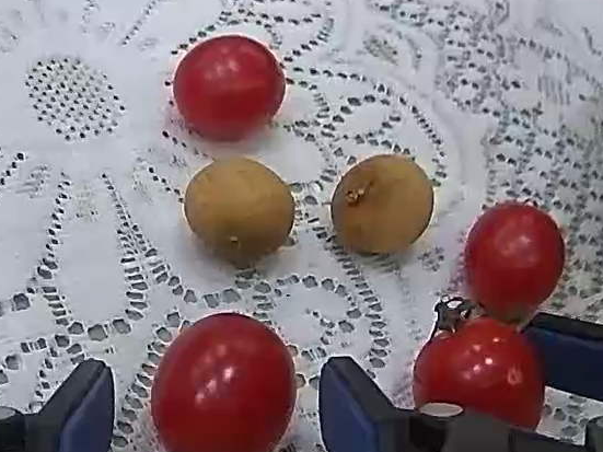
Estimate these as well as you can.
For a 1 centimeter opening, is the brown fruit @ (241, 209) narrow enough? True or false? False.
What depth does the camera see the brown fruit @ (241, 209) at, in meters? Estimated at 0.197 meters.
